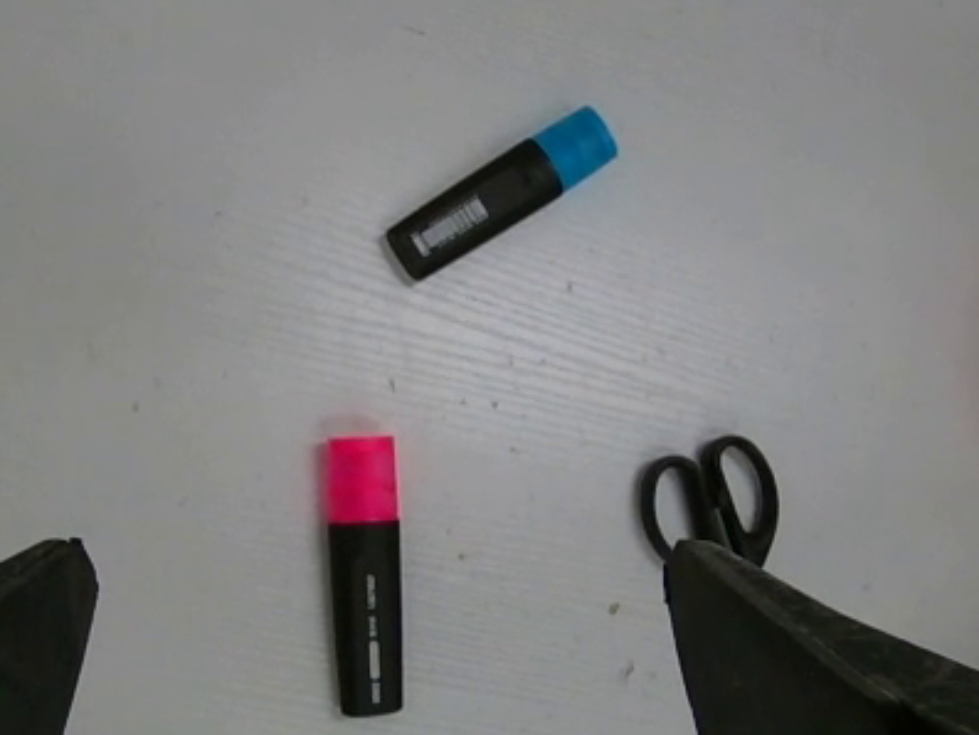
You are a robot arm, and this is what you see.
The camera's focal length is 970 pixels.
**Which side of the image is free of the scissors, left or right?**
left

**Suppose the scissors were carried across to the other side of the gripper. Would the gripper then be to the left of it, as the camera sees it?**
no

